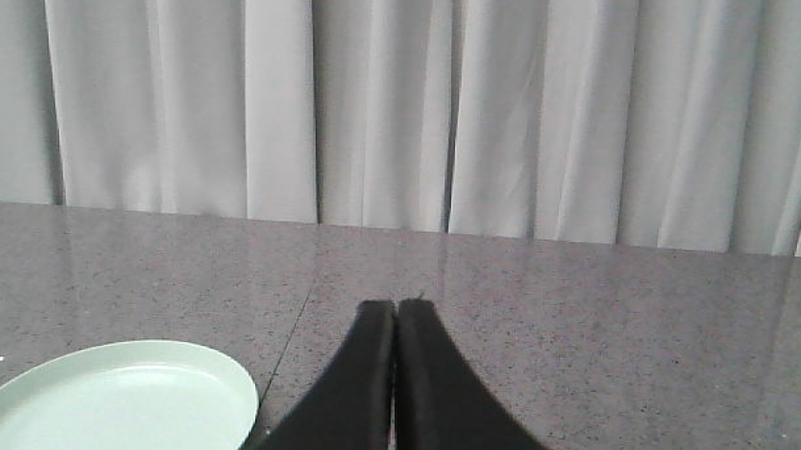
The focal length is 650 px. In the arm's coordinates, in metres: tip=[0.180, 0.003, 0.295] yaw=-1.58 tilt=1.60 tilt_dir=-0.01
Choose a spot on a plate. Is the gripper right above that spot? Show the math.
Plate: at (109, 430)
Going straight down, the gripper lands: below the image
Error right in the image ~ -0.178 m
Error up in the image ~ 0.250 m
Image right, in the arm's axes = (cos(yaw), sin(yaw)) = (cos(-1.58), sin(-1.58)) = (-0.009, -1.000)
Image up, in the arm's axes = (-sin(yaw), cos(yaw)) = (1.000, -0.009)
Move = error right * image right + error up * image up = -0.178 * (-0.009, -1.000) + 0.250 * (1.000, -0.009) = (0.252, 0.176) m
Target = tip + move = (0.180, 0.003) + (0.252, 0.176) = (0.432, 0.179) m
Length of the move = sqrt(0.252**2 + 0.176**2) = 0.307 m
Lined up (within 0.02 m)? 0.307 >= 0.02, so no
